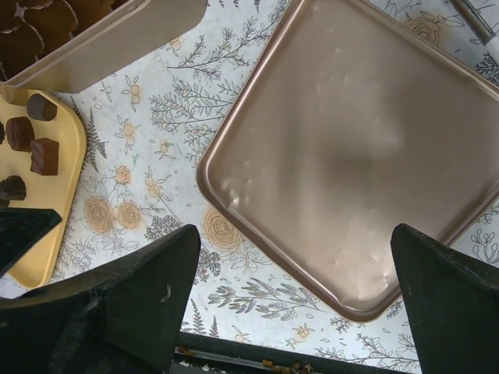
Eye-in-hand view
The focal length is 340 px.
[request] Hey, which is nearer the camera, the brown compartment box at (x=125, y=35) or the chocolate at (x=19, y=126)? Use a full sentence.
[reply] Comparing the brown compartment box at (x=125, y=35) and the chocolate at (x=19, y=126), the smaller distance from the camera belongs to the brown compartment box.
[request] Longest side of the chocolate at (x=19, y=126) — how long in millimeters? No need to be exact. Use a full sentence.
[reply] The overall length of the chocolate at (x=19, y=126) works out to 34mm.
